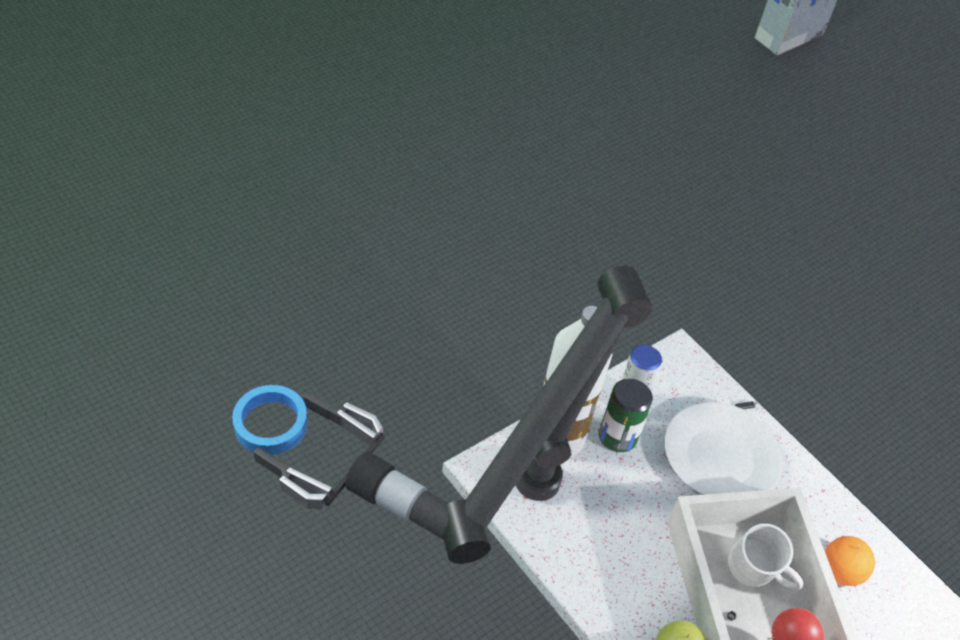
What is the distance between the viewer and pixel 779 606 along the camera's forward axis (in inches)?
72.16

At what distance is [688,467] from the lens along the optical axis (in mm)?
1973

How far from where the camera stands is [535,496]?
1.90 meters

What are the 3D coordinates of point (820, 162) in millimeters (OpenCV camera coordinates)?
(1000, -463, 3562)

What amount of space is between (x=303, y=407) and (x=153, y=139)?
188.9cm

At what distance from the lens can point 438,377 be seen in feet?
9.49

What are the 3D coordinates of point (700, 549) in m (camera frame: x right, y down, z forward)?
(0.327, 0.340, 1.798)

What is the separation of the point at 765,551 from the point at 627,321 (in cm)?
50.7

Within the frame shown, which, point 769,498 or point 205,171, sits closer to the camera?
point 769,498

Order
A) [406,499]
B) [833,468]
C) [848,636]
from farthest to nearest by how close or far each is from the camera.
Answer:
[833,468] > [848,636] > [406,499]

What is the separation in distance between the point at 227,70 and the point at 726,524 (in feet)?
7.32

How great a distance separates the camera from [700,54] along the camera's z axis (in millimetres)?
3837

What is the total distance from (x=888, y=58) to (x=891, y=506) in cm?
175.3

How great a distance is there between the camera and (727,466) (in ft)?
6.52

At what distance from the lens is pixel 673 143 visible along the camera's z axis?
354.3 cm

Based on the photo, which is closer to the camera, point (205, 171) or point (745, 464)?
point (745, 464)

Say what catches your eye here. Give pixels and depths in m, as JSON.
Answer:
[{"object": "can", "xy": [625, 415], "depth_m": 1.906}]

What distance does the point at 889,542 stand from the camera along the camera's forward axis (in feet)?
6.34
